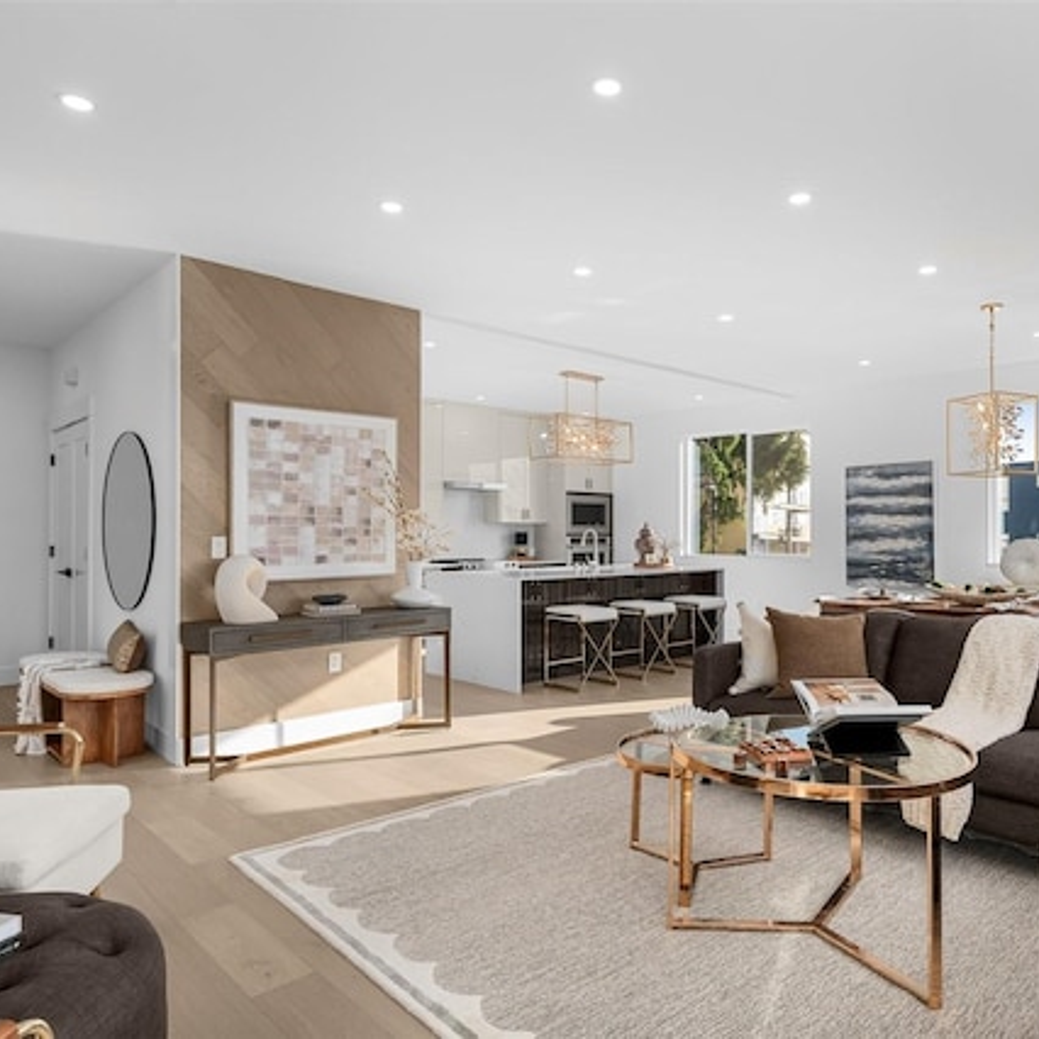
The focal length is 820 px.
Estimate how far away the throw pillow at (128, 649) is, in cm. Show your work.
Opposite edges: (126, 619), (126, 673)
True size: about 30.7 cm
Size in the image = 673 - 619 = 54 px
Depth = focal length * true size / size in the image = 820 * 30.7 / 54 = 466.2 cm
